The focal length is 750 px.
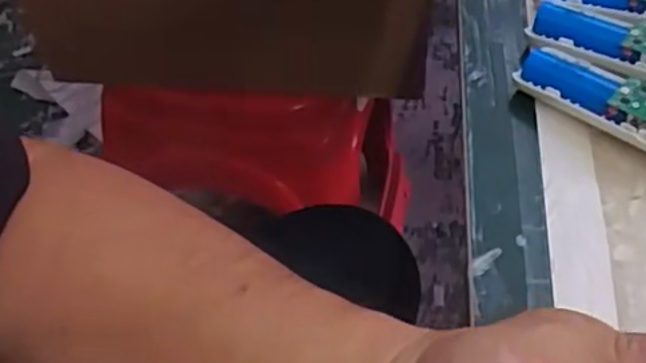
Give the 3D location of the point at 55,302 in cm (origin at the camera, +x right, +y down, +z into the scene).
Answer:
(-11.3, 5.1, 32.9)

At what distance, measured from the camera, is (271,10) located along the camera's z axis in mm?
602

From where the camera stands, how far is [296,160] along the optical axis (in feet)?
2.764

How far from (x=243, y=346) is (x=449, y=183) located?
3.404ft

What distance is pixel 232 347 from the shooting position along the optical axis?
30.9 centimetres

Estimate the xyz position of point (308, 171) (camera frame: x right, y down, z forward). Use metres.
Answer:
(-0.015, -0.012, 0.855)

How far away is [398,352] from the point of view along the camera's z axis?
0.974ft

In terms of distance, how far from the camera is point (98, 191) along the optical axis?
1.150 ft

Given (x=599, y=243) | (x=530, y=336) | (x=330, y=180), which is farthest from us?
(x=330, y=180)

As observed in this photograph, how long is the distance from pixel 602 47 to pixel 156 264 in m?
0.297

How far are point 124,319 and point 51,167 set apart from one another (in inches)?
3.46

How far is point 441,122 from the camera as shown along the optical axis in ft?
4.574

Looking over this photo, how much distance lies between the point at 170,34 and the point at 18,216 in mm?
368

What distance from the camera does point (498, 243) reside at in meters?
0.397

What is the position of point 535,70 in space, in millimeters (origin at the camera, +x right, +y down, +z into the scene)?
(130, -68, 449)

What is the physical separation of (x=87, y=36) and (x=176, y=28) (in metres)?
0.109

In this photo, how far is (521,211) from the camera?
0.407 meters

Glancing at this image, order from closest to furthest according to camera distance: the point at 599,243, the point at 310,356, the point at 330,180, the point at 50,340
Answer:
the point at 310,356
the point at 50,340
the point at 599,243
the point at 330,180

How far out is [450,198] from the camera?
1.301 metres

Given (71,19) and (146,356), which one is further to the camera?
(71,19)

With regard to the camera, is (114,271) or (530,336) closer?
(530,336)

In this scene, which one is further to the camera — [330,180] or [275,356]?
[330,180]

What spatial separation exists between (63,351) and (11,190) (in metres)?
0.077
